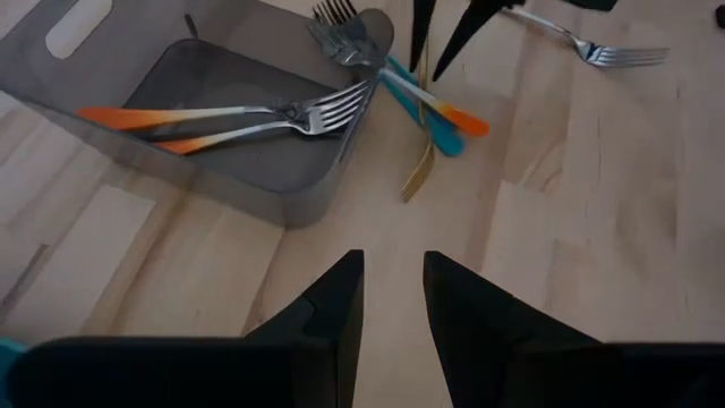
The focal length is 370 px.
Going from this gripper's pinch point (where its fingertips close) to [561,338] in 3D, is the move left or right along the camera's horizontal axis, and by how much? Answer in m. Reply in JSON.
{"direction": "right", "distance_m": 0.022}

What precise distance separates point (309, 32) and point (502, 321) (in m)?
0.317

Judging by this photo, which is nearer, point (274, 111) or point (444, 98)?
point (274, 111)

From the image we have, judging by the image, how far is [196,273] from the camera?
0.784 feet

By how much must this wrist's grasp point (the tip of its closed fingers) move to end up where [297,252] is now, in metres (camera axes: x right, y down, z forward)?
(-0.056, 0.011, 0.141)

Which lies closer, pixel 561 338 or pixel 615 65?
pixel 561 338

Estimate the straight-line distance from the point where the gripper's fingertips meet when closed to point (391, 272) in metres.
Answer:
0.143

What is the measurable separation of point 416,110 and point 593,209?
0.158 meters

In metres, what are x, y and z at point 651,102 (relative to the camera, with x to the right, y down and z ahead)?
(0.259, -0.095, 0.327)

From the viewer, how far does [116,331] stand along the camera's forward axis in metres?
0.222

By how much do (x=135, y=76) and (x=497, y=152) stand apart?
0.285 m

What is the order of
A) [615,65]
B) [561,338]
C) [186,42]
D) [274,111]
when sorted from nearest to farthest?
[561,338] < [274,111] < [186,42] < [615,65]

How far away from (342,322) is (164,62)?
311 millimetres

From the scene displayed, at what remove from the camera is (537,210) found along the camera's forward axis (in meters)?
0.278

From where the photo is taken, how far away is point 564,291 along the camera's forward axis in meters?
0.256

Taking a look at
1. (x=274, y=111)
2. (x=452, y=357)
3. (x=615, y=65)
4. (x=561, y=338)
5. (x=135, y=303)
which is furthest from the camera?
(x=615, y=65)

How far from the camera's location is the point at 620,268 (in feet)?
0.872

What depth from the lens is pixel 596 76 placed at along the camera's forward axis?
33.2cm

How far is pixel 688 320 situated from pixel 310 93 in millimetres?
324

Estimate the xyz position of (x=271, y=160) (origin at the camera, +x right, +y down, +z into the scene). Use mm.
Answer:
(-70, -35, 274)

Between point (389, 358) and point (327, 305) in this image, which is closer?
point (327, 305)

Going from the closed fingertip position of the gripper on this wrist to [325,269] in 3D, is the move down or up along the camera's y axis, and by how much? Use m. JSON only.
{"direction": "down", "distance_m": 0.022}

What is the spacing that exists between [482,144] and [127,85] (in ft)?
0.898

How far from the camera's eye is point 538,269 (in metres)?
0.260

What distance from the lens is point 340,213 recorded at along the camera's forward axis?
0.864 feet

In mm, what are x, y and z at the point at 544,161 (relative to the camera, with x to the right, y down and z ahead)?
(145, -37, 294)

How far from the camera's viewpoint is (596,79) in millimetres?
331
